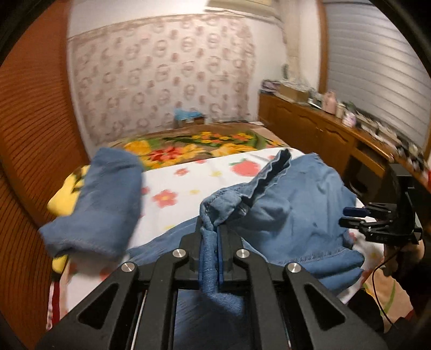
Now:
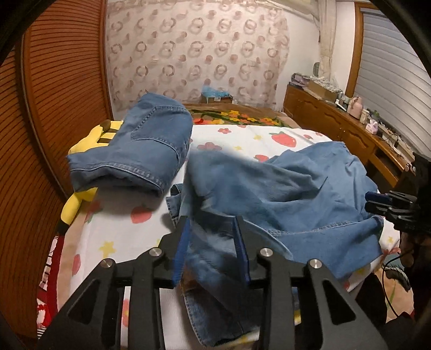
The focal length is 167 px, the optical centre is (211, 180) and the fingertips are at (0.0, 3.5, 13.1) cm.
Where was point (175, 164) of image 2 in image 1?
[126, 228]
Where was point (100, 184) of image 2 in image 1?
[70, 251]
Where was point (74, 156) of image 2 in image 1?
[45, 229]
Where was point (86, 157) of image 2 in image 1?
[55, 230]
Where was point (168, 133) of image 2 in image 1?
[118, 196]
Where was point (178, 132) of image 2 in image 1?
[128, 192]
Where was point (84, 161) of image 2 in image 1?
[53, 234]
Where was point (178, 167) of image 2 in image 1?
[131, 228]
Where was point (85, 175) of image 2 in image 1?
[56, 247]
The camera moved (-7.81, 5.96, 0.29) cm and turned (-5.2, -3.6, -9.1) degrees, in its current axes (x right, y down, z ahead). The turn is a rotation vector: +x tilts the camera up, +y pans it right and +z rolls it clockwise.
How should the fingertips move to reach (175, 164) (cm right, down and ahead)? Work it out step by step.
Match in image 1: (126, 228)
Lens distortion: too large to triangulate
Depth by eye ≈ 25.2 cm
Right of the camera = (x - centre x) · depth / focal length = (175 - 211) · 25.2 / 167 = -5.4 cm
Down from the camera = (y - centre y) · depth / focal length = (164 - 180) · 25.2 / 167 = -2.4 cm
Offset = (right, down, depth) - fingertips = (-5.4, -2.4, 25.2) - (0.0, 3.5, 13.1) = (-5.4, -5.9, 12.1) cm
Between the fingers? no
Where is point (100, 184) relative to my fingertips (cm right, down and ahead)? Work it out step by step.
Match in image 1: (70, 251)
Lens distortion: too large to triangulate
Depth by eye ≈ 20.2 cm
Right of the camera ≈ -16.0 cm
Down from the camera ≈ 0.5 cm
Offset = (right, down, depth) - fingertips = (-16.0, 0.5, 20.2) - (0.0, 3.5, 13.1) = (-16.0, -3.0, 7.1) cm
Between the fingers? no
